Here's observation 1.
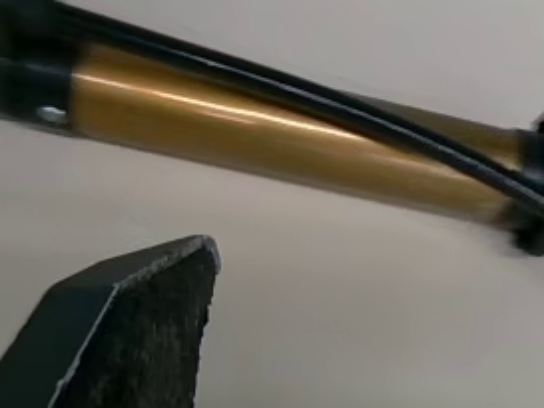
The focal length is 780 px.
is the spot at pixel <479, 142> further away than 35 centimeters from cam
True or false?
False

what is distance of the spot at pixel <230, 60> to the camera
21.2 centimeters

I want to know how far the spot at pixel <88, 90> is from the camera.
21.4 centimeters

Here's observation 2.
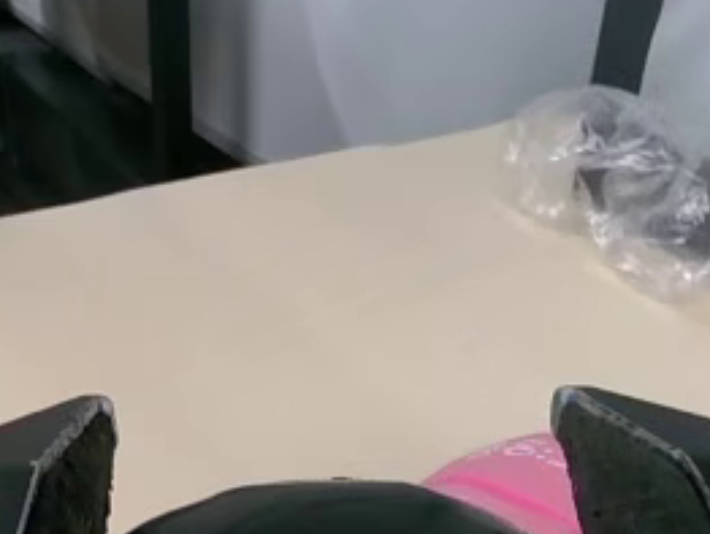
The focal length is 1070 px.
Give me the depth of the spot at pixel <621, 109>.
83.9 centimeters

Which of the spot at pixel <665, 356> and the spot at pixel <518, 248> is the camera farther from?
The spot at pixel <518, 248>

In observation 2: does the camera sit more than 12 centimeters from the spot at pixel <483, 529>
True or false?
False

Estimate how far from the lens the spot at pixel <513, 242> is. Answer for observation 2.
81.8 centimeters

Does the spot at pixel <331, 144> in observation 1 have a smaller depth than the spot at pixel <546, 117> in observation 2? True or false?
True

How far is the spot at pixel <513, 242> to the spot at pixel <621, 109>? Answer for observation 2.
13.1 centimeters

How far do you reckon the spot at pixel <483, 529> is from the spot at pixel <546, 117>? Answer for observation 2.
79.8 centimeters

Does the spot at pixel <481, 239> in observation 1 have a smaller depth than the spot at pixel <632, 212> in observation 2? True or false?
True

